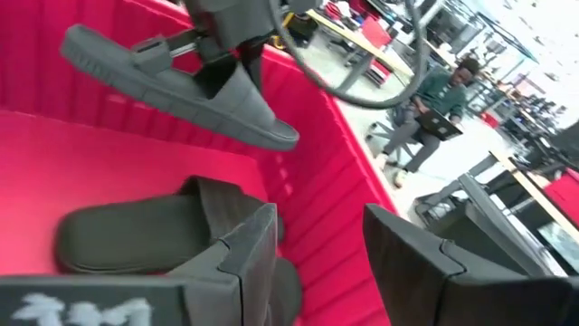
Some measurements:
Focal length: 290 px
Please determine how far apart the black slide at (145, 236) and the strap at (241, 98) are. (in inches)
7.2 in.
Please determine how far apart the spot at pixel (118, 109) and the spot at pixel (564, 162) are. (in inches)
113.6 in.
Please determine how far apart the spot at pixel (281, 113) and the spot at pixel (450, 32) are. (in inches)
242.7 in.
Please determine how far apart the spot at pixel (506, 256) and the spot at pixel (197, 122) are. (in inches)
79.6 in.
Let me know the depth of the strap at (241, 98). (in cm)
29.4 cm.
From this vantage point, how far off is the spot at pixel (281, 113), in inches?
18.4 in.
